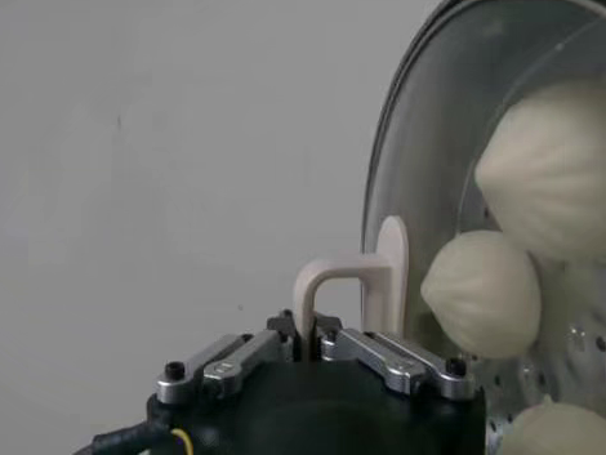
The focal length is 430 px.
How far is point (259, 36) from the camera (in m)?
0.480
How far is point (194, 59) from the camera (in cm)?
48.2
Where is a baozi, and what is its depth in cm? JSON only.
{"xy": [480, 288], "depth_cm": 23.0}
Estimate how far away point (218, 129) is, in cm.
49.5
